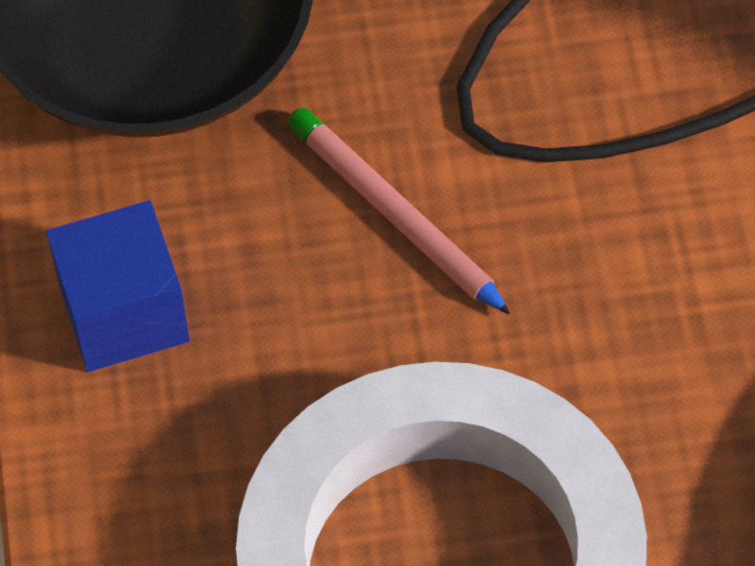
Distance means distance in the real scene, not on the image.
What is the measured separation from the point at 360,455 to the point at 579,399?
7.2cm

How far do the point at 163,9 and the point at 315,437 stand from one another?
17.2 centimetres

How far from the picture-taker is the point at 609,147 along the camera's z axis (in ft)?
2.97

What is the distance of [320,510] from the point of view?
0.84 meters

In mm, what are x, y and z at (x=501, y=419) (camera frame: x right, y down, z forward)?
(35, 39, 836)

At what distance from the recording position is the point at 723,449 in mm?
856

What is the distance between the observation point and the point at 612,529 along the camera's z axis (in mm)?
818

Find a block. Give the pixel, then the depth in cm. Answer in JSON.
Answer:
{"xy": [119, 285], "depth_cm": 85.2}

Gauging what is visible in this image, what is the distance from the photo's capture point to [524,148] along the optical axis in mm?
905

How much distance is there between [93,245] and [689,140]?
189mm

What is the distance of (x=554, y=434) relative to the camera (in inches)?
32.79

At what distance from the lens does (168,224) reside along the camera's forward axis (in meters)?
0.90

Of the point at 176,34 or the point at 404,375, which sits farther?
the point at 176,34

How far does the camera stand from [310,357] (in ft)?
2.87

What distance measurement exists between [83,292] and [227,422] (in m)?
0.06

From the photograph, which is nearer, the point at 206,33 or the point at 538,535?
the point at 538,535

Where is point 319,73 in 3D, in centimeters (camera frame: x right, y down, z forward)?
(-1.8, -6.6, 92.6)
